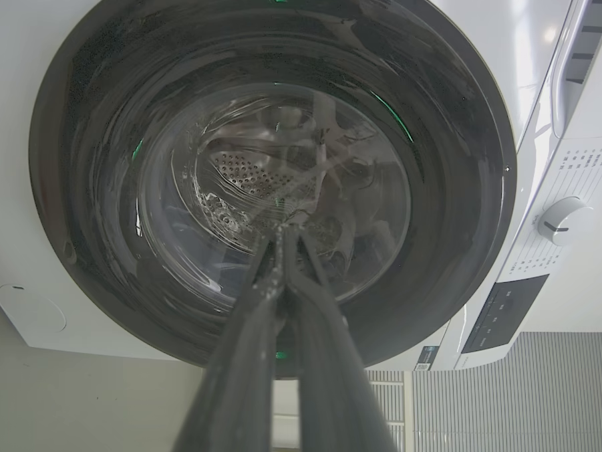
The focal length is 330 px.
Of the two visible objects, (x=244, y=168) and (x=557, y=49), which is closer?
(x=557, y=49)

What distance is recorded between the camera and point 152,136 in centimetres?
33.5

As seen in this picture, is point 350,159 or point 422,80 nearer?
point 422,80

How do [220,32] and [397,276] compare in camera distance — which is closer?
[220,32]

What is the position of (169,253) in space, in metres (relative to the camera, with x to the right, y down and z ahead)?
(-0.171, 0.036, 0.423)

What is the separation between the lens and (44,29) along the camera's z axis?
286 mm

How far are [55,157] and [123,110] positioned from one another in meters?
0.09

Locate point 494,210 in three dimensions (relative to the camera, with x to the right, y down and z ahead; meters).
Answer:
(0.194, -0.016, 0.330)

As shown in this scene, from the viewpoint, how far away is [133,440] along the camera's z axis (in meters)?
1.00

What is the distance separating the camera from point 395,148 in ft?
1.08

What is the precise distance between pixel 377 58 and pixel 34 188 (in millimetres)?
370

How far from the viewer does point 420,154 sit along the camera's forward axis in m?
0.32

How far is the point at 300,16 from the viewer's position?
25.6 centimetres

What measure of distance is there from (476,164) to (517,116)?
0.07 metres

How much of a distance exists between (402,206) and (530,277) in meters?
0.24

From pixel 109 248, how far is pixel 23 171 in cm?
14.0

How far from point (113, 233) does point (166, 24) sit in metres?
0.24

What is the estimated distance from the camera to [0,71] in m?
0.31

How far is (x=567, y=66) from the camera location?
0.29 m

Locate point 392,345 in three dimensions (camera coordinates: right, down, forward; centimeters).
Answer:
(12.0, 15.7, 43.9)

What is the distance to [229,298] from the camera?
0.46m
